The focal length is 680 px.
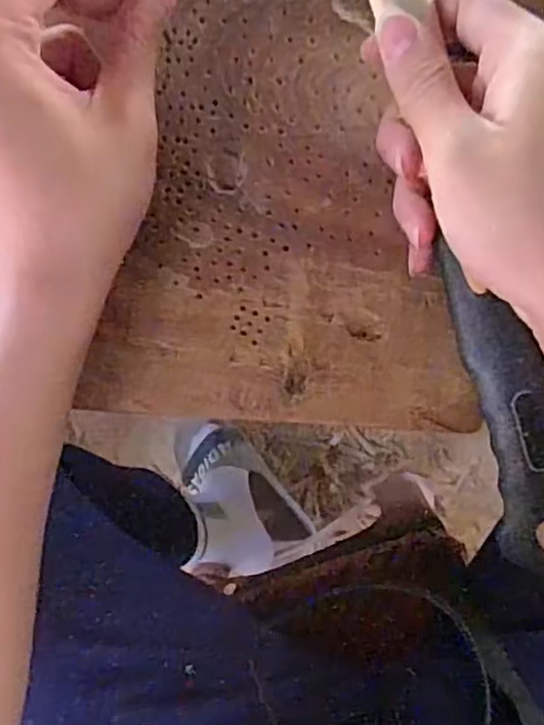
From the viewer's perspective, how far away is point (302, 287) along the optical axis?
1.033 feet

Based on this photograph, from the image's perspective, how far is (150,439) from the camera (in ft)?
3.325

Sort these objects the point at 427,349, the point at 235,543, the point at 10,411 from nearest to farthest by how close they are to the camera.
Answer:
1. the point at 10,411
2. the point at 427,349
3. the point at 235,543

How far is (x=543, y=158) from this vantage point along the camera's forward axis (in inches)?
9.49

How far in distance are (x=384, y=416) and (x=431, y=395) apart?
0.076 ft

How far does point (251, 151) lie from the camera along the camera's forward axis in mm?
320

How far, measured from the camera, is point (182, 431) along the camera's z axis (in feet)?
3.300

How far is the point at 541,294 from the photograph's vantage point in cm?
24.9

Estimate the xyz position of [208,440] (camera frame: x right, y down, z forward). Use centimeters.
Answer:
(-8.8, 11.5, 96.5)

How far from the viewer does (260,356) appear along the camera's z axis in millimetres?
314

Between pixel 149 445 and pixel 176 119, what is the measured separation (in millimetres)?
743

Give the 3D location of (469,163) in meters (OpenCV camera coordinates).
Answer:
(0.071, -0.070, 0.248)

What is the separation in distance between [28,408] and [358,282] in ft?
0.500

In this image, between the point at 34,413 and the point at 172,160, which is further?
the point at 172,160

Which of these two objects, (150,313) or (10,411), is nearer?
(10,411)

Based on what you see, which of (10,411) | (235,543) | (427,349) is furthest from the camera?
(235,543)

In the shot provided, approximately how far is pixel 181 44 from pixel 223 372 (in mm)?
148

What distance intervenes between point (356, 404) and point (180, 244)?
108mm

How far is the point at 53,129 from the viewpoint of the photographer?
0.833ft

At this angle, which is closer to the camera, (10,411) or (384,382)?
(10,411)

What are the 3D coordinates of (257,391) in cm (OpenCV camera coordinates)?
(-0.6, 1.5, 31.2)

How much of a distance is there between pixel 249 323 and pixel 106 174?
0.285 ft

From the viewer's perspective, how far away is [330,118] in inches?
12.57
